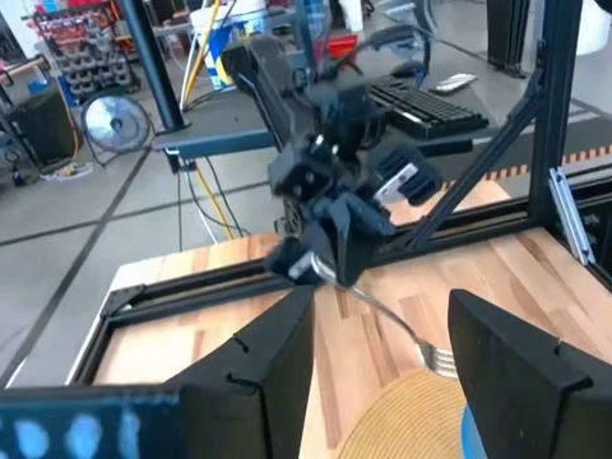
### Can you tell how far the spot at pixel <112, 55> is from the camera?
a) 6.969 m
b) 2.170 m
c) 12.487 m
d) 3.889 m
d

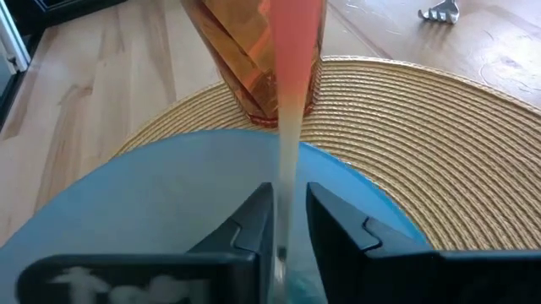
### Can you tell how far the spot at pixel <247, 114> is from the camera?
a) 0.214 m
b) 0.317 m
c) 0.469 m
a

